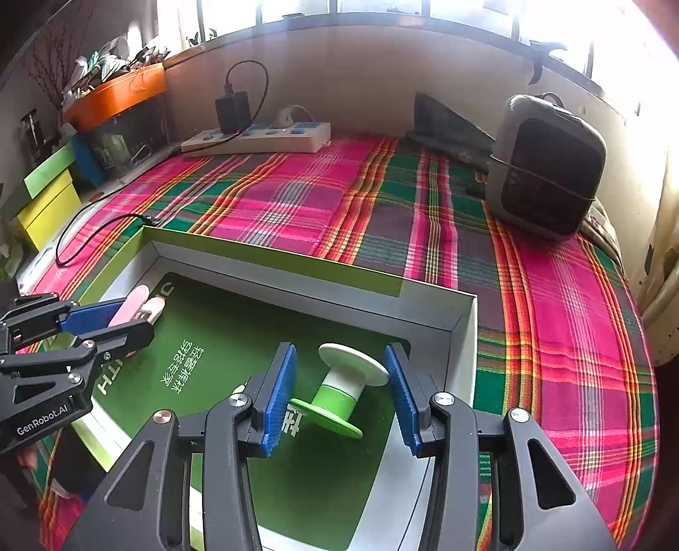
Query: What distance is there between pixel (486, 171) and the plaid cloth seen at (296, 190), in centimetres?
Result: Approximately 25.2 centimetres.
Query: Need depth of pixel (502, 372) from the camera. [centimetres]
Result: It's roughly 12.6 centimetres from the lens.
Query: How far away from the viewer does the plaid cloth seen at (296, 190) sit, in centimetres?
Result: The plaid cloth seen at (296, 190) sits about 24.6 centimetres away.
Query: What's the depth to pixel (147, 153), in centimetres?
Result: Depth: 40.8 centimetres.
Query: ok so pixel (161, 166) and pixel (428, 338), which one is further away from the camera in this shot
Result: Pixel (161, 166) is further away.
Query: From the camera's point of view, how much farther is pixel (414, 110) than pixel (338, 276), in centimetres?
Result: Pixel (414, 110) is 18.5 centimetres farther back.
